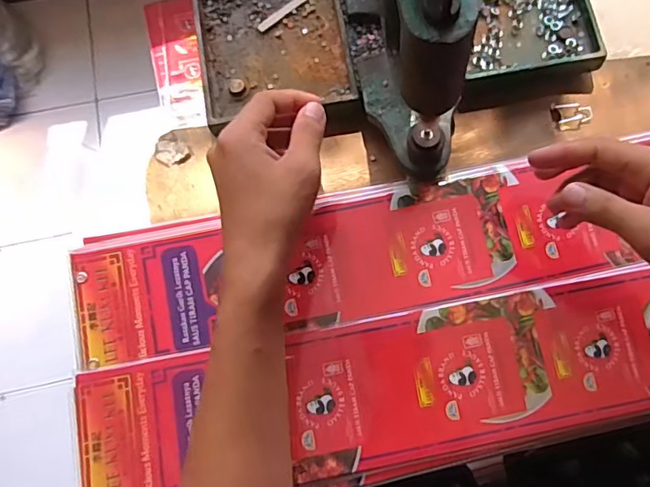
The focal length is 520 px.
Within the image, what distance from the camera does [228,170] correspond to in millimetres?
356

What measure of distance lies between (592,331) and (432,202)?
0.547 feet

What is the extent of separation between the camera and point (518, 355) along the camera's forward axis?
1.284 ft

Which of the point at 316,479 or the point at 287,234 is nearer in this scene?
the point at 287,234

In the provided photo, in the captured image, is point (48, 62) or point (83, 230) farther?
point (48, 62)

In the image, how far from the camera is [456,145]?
0.465 metres

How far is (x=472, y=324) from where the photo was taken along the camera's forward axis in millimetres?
400

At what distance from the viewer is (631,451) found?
17.76 inches

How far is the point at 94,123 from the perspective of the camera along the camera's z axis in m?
1.403

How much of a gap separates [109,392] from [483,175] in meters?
0.340

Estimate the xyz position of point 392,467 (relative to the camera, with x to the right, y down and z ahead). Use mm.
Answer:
(53, 169, 389)

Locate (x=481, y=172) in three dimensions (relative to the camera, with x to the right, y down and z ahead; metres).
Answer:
(0.138, -0.061, 0.437)

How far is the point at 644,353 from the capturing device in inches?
15.02

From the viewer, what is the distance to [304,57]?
1.598ft

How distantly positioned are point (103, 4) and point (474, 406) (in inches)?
58.31

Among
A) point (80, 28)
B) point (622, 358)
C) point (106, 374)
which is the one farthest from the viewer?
point (80, 28)

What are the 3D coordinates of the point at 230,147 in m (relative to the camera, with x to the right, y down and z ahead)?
(-0.058, -0.062, 0.355)

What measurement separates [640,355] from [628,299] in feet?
0.147

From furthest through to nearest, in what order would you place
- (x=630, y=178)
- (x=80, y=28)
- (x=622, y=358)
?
(x=80, y=28)
(x=622, y=358)
(x=630, y=178)

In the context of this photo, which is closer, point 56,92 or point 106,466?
point 106,466

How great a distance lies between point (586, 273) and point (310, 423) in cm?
25.3

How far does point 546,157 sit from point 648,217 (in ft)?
0.254

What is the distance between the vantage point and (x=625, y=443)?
1.497ft
